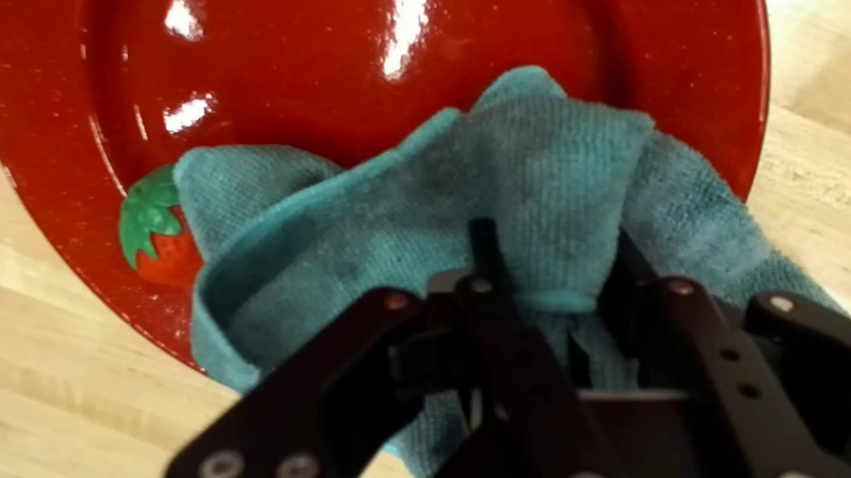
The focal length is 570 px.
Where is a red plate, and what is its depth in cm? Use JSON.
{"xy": [173, 35], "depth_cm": 19.8}
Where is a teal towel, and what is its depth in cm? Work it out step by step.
Position in the image: (549, 163)
Opposite edges: (205, 267), (746, 210)
Apparent span = √((746 − 205)² + (267 − 210)²) = 544 px
Actual span ≈ 15.2 cm
Distance = focal length × actual span / apparent span = 570 × 15.2 / 544 = 15.9 cm
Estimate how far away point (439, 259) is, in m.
0.154
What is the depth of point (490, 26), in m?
0.183
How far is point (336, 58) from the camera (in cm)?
19.5
